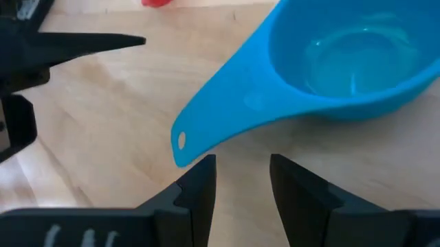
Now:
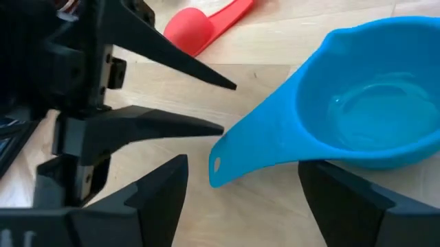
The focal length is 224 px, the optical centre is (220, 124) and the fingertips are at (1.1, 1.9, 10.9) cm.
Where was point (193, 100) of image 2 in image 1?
[169, 49]
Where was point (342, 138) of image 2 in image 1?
[320, 85]
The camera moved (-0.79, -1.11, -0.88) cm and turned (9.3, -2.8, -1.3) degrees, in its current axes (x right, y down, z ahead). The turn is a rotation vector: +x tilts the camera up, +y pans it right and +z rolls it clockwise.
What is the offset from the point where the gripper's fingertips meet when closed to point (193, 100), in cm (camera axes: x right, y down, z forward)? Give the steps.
In image 1: (169, 49)
Lens distortion: small
Without the rotation = (169, 49) rotated by (-9.3, 2.8, 1.3) degrees = (183, 87)
Shift in y = 87 − 100 = -13 px
Pixels from centre = 87 − 124 = -37 px
Depth = (focal length × move down − pixels from centre × move ahead) ÷ shift = (224 × (-1.11) − (-37) × (-0.88)) ÷ (-13) = (-248.64 − 32.56) ÷ (-13) = -281.2 ÷ (-13) = 21.6 cm
Right of the camera = (x − centre x) × depth ÷ focal length = (193 − 220) × 21.6 ÷ 224 = -2.6 cm
Down from the camera = (y − centre y) × depth ÷ focal length = (100 − 124) × 21.6 ÷ 224 = -2.3 cm
Offset = (right, down, depth) − fingertips = (-2.6, -2.3, 21.6) − (1.1, 1.9, 10.9) = (-3.7, -4.2, 10.7) cm
Between the fingers? no
